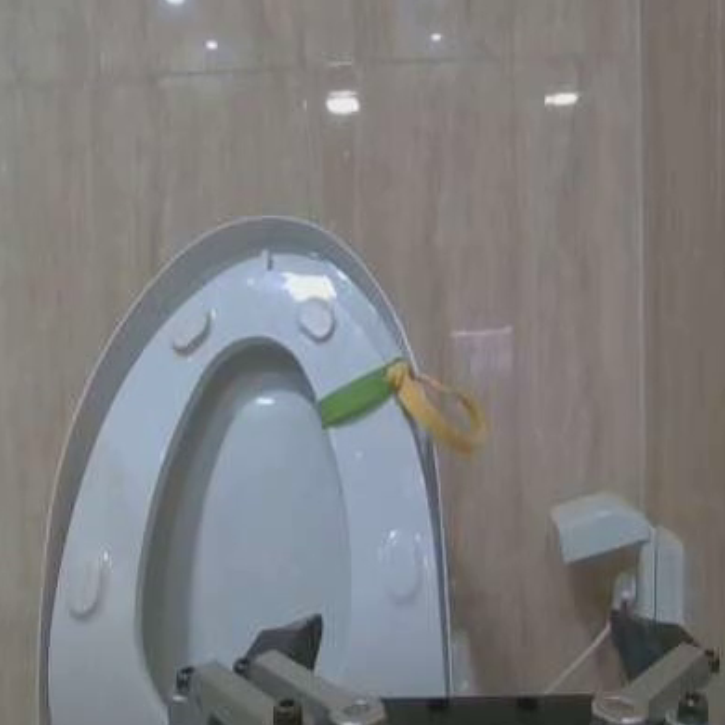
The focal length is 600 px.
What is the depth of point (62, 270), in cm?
87.8
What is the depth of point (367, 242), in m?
0.876
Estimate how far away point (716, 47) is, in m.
0.652
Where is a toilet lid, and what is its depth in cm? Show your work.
Pixel: (214, 517)
Opposite edges: (48, 529), (438, 506)
Apparent span = sqrt((438 - 48)^2 + (529 - 506)^2) = 391 px
True span ≈ 36.5 cm
Distance from the camera = focal length * true span / apparent span = 600 * 36.5 / 391 = 56.0 cm
